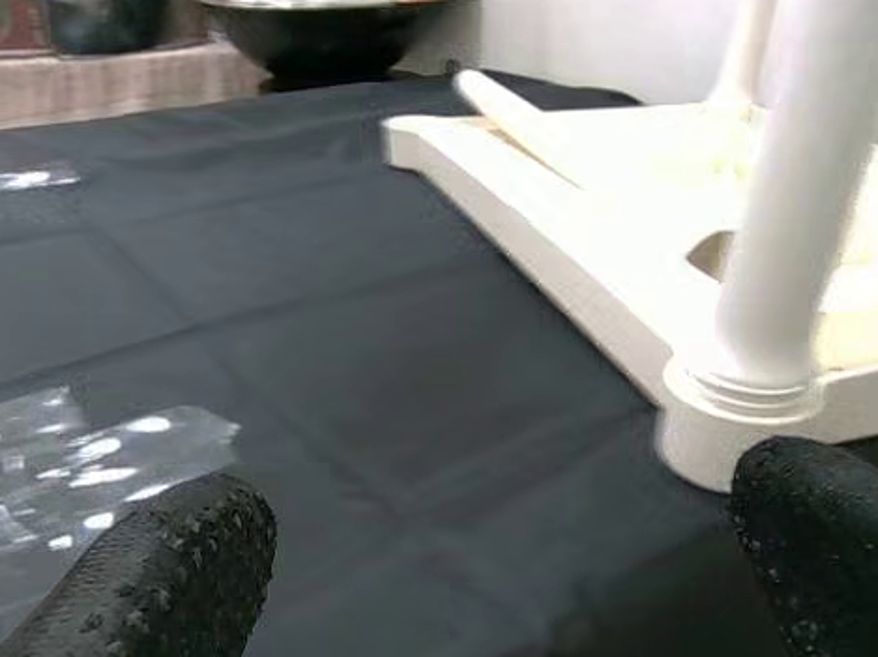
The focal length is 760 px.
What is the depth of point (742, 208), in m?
0.251
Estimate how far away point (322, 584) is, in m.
0.256
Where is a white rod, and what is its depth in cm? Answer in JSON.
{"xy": [858, 25], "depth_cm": 20.4}
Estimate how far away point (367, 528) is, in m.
0.279
